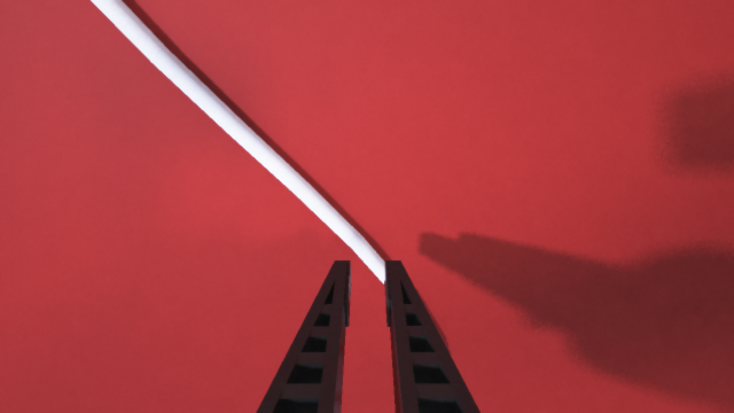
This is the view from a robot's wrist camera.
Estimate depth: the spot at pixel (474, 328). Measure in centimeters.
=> 17.4 cm
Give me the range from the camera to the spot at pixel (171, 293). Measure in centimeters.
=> 16.8 cm
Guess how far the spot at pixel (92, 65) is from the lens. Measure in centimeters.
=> 11.9 cm
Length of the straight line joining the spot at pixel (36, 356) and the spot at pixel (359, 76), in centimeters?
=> 23.0 cm
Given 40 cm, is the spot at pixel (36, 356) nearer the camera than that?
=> Yes
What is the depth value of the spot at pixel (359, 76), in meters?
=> 0.119 m
